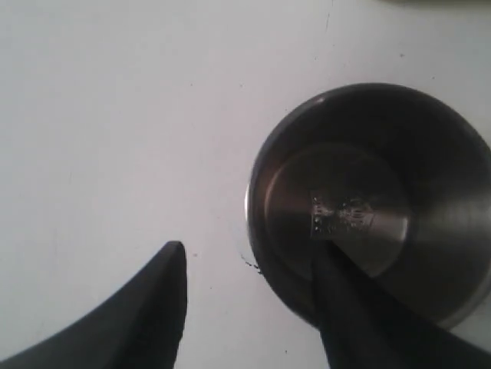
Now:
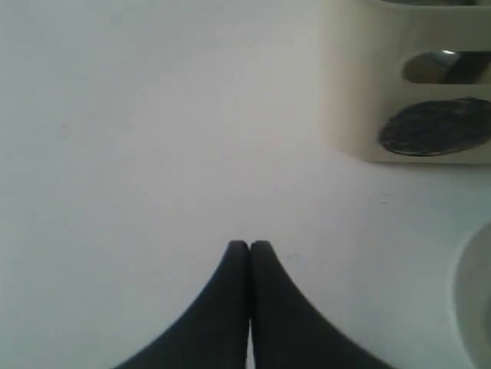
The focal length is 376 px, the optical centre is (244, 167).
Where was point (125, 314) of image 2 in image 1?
[86, 220]
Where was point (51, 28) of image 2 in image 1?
out of view
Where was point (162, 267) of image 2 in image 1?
[123, 161]
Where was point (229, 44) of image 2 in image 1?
out of view
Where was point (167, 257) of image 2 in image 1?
[128, 148]
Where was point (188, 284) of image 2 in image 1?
[160, 179]
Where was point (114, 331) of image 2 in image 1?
[77, 241]
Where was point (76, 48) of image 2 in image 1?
out of view
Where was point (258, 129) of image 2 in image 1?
out of view
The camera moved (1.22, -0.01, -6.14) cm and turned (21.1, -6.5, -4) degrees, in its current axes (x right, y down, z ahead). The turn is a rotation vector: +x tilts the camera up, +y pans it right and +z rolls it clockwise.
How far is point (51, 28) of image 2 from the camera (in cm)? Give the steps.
Match in image 1: out of view, so can't triangulate
Estimated depth ≈ 43.6 cm
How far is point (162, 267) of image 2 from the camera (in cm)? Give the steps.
Match in image 1: (123, 161)
Lens distortion: small
Without the rotation = (123, 161) rotated by (-21.1, 6.5, 4) degrees = (159, 296)
Disparity in y = 296 - 267 = 29 px
Pixels from centre = 296 - 167 = 129 px
Depth = (focal length · move down - pixels from centre · move ahead) / disparity = (376 · (-0.01) - 129 · (-6.14)) / 29 = (-3.76 - (-792.06)) / 29 = 788.3 / 29 = 27.2 cm
